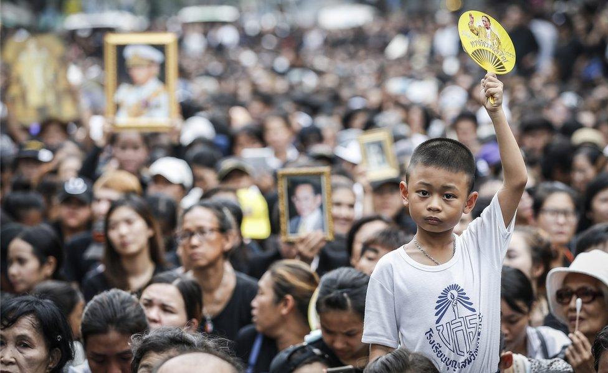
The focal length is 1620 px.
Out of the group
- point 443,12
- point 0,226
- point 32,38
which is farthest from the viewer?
point 443,12

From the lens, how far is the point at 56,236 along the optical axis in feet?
39.4

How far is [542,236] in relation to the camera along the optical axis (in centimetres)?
1100

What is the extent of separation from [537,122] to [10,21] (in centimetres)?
2869

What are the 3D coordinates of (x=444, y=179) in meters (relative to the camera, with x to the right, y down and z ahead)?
(0.52, -0.03, 6.02)

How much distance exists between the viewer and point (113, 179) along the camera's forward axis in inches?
565

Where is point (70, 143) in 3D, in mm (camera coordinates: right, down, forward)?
(-2840, -523, 19714)

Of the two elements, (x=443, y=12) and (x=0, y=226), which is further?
(x=443, y=12)

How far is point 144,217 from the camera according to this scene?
12.0 meters

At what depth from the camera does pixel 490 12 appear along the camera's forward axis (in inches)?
1761

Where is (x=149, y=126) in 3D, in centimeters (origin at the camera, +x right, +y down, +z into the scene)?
(-160, -62, 1674)

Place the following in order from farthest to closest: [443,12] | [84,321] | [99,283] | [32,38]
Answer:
[443,12] > [32,38] > [99,283] > [84,321]

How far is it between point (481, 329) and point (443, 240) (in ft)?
1.27

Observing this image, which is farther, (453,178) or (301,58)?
(301,58)

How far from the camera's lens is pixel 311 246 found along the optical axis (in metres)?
11.6

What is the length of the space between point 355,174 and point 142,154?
7.98 ft

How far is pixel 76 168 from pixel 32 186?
59 centimetres

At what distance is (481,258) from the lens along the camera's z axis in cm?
631

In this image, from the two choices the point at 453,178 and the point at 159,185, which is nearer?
the point at 453,178

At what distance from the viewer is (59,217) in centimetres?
1508

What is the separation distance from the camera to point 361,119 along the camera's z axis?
23.9 meters

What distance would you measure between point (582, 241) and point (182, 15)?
5398 centimetres

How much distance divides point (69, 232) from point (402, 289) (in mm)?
9039
